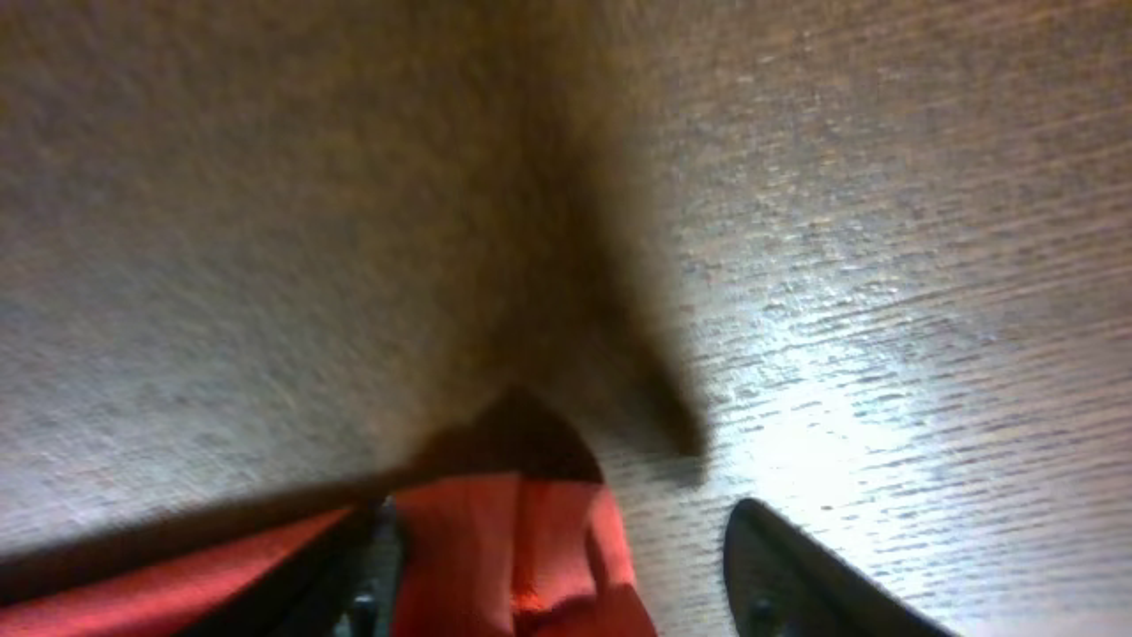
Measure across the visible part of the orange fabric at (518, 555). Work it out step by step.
Physical span ≈ 3.8 cm
Opposite edges: (409, 555), (630, 555)
Apparent span = 630 − 409 = 221 px
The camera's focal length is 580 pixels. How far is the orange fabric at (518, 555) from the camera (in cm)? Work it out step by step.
Distance from the camera = focal length × physical span ÷ apparent span = 580 × 3.8 ÷ 221 = 10.0 cm
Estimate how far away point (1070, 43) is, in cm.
7.8
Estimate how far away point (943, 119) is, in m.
0.08
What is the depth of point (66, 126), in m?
0.07
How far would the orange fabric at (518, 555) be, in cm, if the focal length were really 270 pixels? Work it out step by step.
Distance from the camera = focal length × physical span ÷ apparent span = 270 × 3.8 ÷ 221 = 4.6 cm
